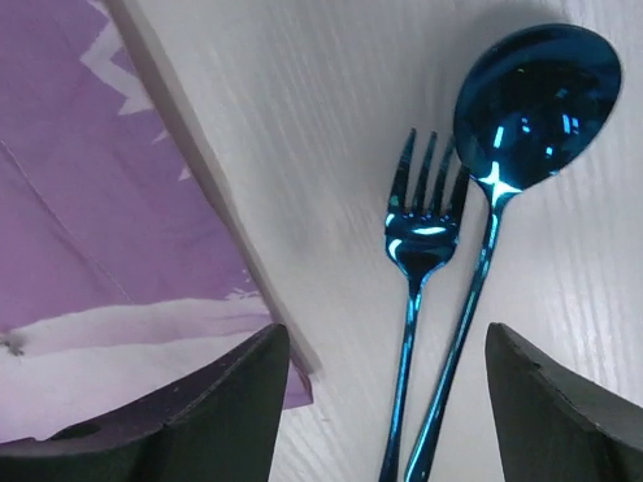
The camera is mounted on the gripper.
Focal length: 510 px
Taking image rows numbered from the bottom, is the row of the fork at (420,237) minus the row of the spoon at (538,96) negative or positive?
negative
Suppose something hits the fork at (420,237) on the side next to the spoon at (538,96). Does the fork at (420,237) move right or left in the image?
left
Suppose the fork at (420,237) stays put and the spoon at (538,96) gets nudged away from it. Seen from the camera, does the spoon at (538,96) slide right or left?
right
